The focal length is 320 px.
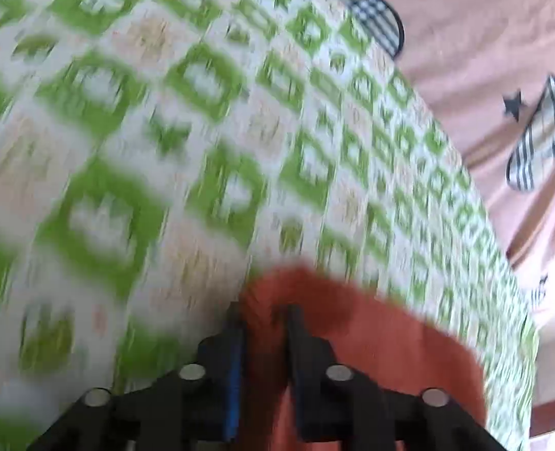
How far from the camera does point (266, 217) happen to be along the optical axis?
0.510 ft

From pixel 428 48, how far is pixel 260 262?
0.32 metres

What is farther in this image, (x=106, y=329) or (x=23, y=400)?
(x=106, y=329)

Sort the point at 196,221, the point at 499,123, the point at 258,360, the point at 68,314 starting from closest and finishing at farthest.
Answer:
the point at 68,314, the point at 258,360, the point at 196,221, the point at 499,123

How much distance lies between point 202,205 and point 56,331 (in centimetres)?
7.8

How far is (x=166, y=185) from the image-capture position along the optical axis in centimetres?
12.0

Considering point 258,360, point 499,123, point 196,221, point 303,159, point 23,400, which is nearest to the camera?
point 23,400

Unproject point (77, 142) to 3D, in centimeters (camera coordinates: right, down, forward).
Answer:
(-7.3, -3.1, 9.7)

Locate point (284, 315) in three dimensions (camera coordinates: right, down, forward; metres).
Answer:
(0.003, 0.033, 0.111)

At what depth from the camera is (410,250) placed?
265 mm

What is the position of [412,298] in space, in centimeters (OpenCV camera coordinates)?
(11.8, 6.3, 25.2)

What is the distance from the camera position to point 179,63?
0.14m

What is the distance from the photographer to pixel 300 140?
187 millimetres

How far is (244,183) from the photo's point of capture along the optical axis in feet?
0.49

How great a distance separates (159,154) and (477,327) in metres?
0.47

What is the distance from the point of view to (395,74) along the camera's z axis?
303 millimetres

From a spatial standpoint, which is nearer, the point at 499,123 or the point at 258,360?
the point at 258,360

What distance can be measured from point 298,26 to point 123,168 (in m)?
0.21

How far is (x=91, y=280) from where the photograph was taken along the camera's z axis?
88 millimetres

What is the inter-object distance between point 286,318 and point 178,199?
0.206 ft

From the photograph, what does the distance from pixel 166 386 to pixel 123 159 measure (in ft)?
0.28

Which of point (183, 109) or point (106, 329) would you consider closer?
point (106, 329)

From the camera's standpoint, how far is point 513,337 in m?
0.54
